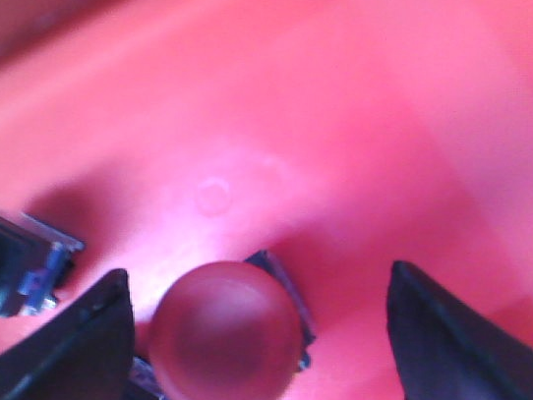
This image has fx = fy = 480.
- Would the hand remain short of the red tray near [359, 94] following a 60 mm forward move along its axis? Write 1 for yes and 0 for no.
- 1
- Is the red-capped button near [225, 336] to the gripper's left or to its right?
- Left
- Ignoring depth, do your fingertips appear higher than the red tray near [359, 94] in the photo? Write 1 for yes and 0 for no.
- 0
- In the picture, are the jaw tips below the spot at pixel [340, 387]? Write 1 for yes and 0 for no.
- 0
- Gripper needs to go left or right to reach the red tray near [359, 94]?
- Right
